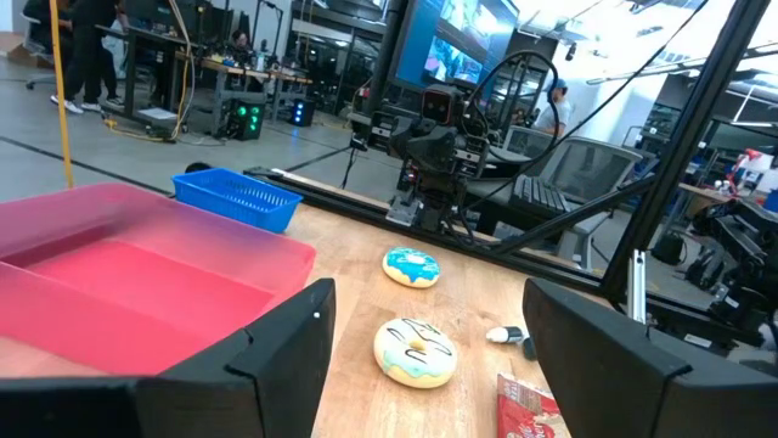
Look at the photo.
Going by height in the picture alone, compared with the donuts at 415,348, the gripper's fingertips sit higher.
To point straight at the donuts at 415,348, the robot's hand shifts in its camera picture down.
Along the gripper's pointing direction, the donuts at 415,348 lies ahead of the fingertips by 21.4 centimetres.
